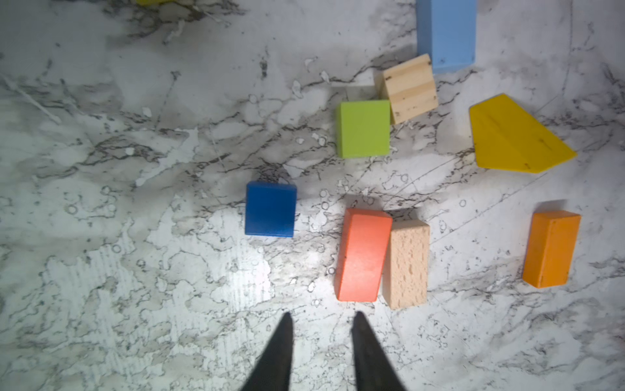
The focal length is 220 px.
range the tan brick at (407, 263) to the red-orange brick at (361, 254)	0.036 m
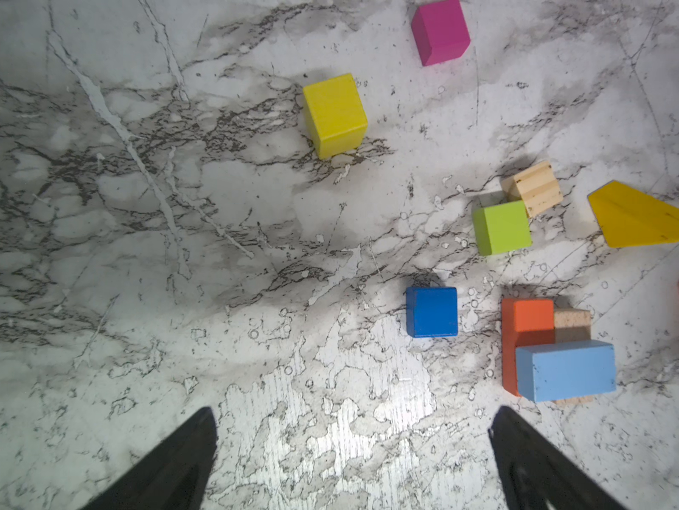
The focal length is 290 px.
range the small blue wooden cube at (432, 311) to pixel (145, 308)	0.176 m
